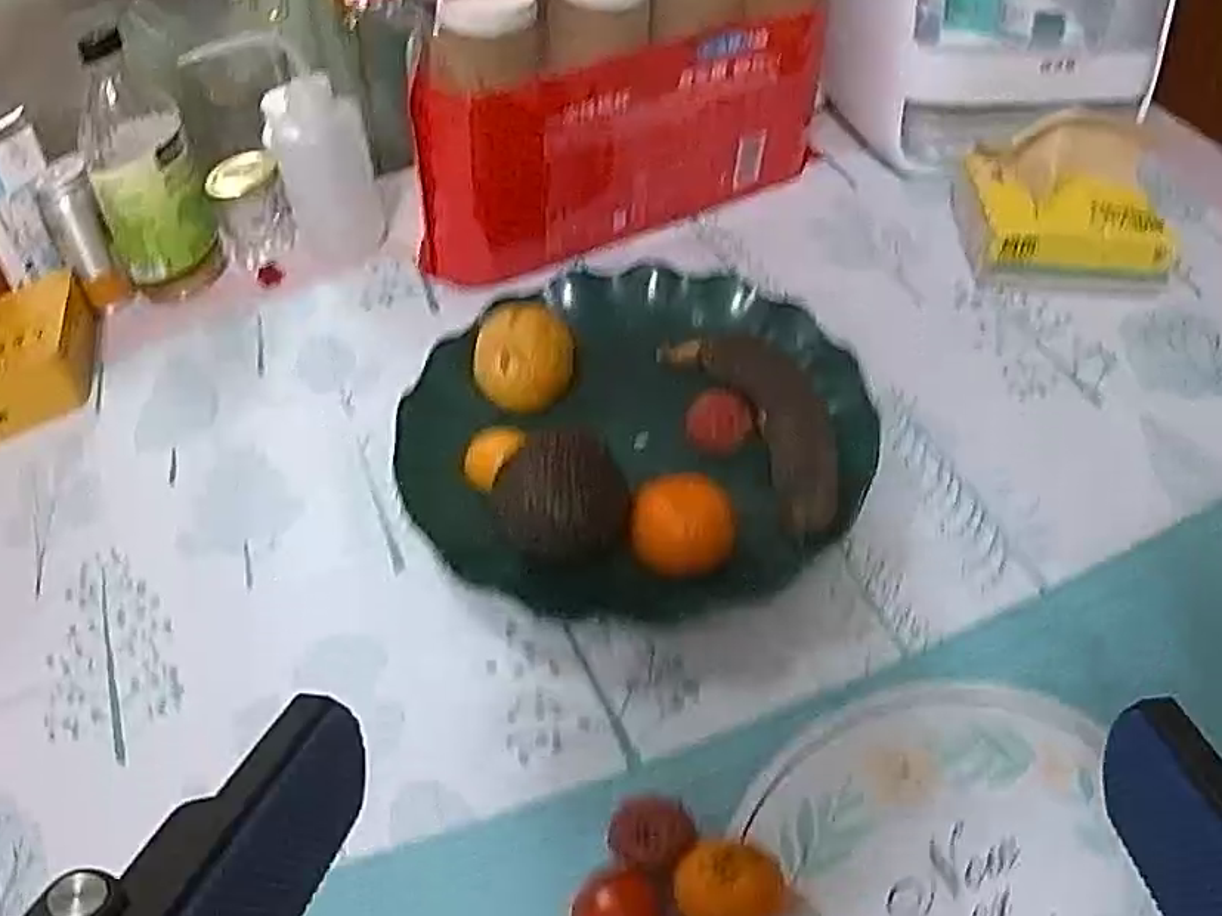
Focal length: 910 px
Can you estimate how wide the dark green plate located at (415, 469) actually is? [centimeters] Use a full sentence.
Edge to edge, the dark green plate located at (415, 469) spans 24.0 cm.
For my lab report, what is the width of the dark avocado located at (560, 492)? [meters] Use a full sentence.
The physical width of the dark avocado located at (560, 492) comes out to 0.057 m.
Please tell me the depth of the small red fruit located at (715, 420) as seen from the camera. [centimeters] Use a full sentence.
The distance from the camera to the small red fruit located at (715, 420) is 43.6 cm.
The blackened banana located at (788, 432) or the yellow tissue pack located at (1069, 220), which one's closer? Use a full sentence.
Comparing how far the yellow tissue pack located at (1069, 220) and the blackened banana located at (788, 432) are from the camera, the nearer is the blackened banana.
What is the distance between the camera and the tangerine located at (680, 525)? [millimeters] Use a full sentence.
The estimated depth of the tangerine located at (680, 525) from the camera is 386 mm.
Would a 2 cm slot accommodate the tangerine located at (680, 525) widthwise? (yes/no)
no
